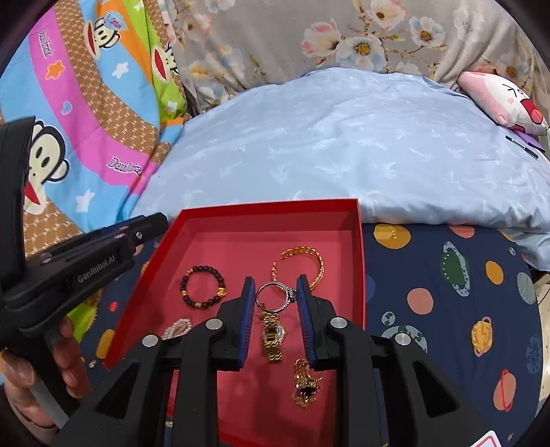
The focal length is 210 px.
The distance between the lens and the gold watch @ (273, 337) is 176 mm.
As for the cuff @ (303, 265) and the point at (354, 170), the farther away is the point at (354, 170).
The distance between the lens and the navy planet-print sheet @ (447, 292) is 162 mm.
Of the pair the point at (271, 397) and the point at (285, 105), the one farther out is the point at (285, 105).
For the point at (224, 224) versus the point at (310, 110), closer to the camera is the point at (224, 224).
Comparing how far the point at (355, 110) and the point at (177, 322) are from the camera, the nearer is the point at (177, 322).
